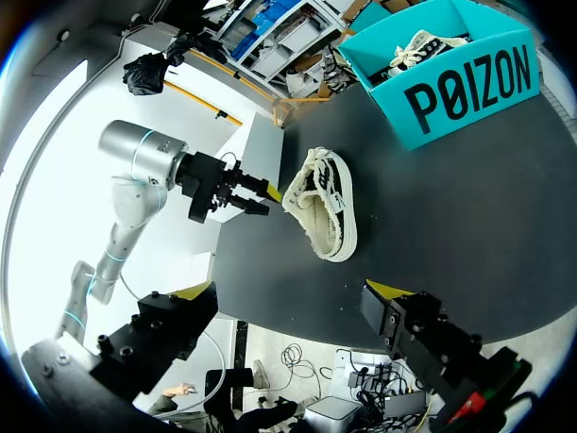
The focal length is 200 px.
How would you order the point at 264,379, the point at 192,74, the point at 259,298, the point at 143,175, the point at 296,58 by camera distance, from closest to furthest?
the point at 143,175, the point at 259,298, the point at 264,379, the point at 192,74, the point at 296,58

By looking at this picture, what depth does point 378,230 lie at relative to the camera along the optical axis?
12.51 inches

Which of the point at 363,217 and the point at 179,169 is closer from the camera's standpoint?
the point at 179,169

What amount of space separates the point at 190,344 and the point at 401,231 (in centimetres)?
31.4

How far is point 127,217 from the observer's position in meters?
0.29

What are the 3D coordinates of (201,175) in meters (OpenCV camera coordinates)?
(-0.141, -0.066, 0.297)

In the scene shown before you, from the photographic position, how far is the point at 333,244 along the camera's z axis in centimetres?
33.9

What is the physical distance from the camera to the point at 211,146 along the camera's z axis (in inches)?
73.18

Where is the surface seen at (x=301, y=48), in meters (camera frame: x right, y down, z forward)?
(0.137, -1.827, 1.586)

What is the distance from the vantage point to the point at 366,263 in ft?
1.02

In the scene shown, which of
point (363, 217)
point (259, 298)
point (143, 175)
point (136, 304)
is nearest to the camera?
point (143, 175)

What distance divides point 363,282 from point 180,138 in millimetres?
1983

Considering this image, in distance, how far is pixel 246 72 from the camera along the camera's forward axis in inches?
75.61

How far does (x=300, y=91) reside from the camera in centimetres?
217.8

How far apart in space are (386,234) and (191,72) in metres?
2.46

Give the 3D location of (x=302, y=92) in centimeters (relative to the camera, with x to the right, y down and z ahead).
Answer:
(17.7, -158.8, 220.0)

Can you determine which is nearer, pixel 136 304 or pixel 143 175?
pixel 143 175

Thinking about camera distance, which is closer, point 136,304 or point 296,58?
point 136,304

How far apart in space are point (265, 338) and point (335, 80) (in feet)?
7.75

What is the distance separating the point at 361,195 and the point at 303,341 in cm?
120.9

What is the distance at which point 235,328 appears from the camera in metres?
1.61

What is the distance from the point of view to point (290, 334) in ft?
1.23

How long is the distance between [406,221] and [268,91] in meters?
2.56
